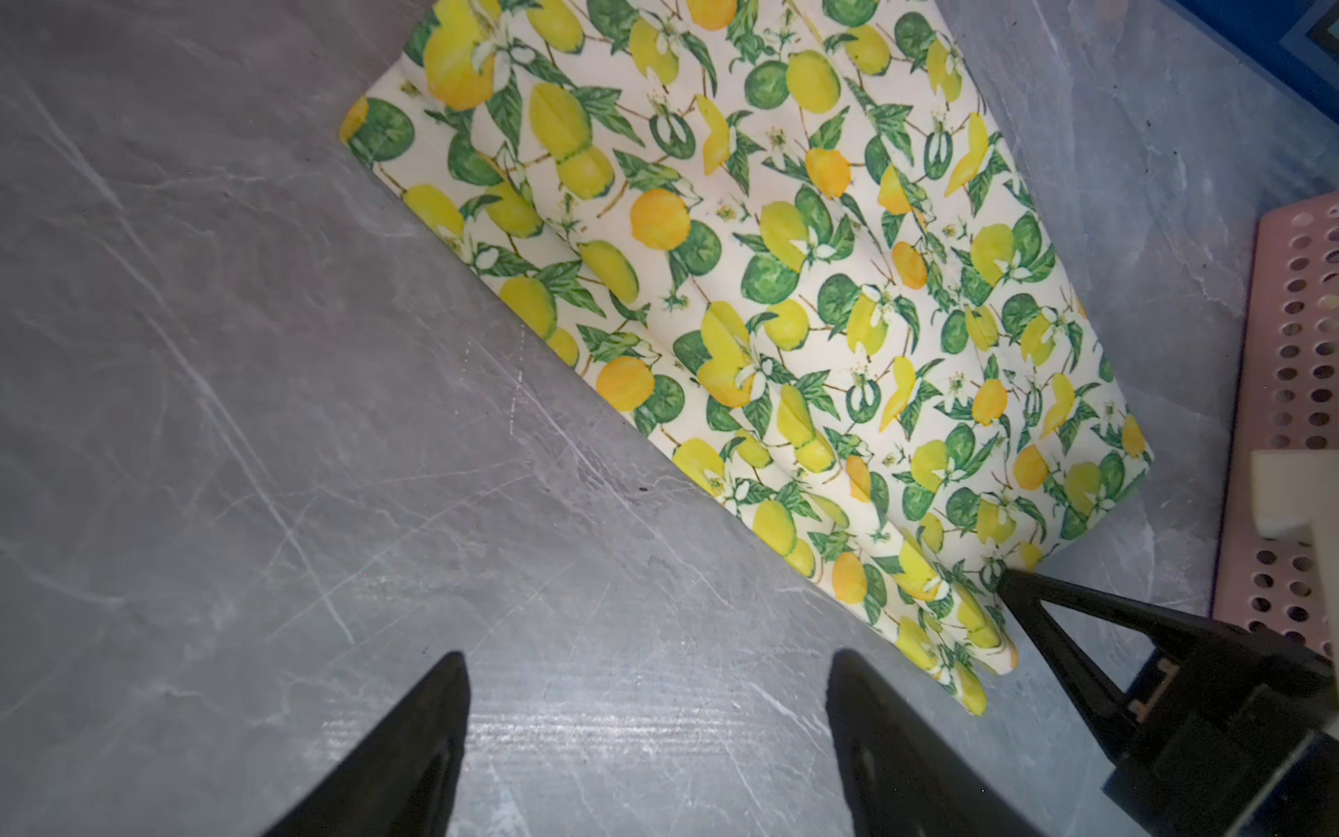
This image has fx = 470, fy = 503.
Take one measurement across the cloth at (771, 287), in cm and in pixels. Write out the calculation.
Physical size ≈ 22.7 cm
Edge pixels: (641, 431), (967, 73)
Apparent size = √((967 − 641)² + (431 − 73)²) = 484 px
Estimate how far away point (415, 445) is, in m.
0.172
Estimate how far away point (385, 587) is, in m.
0.169
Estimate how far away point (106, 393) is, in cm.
14.5
